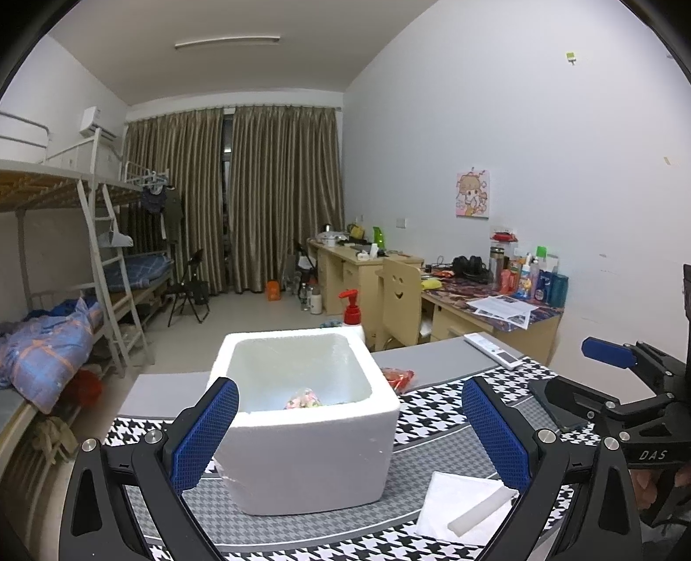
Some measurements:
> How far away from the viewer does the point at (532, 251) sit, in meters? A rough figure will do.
The point at (532, 251) sits about 1.14 meters away.
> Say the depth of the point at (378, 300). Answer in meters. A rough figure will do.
1.97 meters from the camera.
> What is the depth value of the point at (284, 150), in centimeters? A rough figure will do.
Maybe 345 centimeters.
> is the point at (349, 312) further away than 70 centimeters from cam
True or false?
false
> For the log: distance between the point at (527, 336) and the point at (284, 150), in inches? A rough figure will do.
144 inches
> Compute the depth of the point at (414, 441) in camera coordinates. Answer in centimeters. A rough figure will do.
The depth is 34 centimeters.
